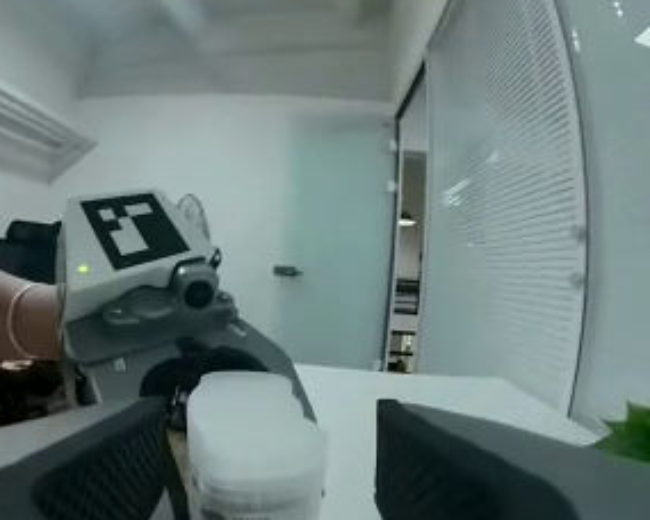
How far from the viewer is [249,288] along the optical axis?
2.574m

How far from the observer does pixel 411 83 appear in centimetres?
206.1

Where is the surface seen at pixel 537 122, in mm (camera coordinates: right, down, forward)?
(568, -350, 820)

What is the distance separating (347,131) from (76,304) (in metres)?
2.669

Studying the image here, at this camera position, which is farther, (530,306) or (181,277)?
(530,306)

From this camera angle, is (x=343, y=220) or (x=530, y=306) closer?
(x=530, y=306)

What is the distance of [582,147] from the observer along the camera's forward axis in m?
0.648

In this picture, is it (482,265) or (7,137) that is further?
(7,137)

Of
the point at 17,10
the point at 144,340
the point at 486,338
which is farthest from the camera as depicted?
the point at 17,10

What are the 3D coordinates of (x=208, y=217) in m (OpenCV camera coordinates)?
(-0.904, -0.326, 2.578)

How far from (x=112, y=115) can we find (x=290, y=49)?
1.719m

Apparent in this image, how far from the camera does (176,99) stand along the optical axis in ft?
8.549

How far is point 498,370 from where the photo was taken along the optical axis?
94.0 centimetres

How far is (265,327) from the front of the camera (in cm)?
258.0

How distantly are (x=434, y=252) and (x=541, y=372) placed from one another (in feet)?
2.972

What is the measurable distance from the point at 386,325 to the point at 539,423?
1977mm

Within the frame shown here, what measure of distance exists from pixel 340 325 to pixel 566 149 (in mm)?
2055

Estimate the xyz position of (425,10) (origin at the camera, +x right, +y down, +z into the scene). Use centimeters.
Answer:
(60.8, -138.4, 166.8)

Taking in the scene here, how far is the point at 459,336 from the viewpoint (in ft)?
4.079

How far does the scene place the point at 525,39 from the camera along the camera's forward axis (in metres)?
0.834

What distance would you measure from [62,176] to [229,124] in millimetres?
1690

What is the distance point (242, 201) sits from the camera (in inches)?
101.46

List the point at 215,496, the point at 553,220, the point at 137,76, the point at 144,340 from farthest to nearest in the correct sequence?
the point at 137,76, the point at 553,220, the point at 144,340, the point at 215,496
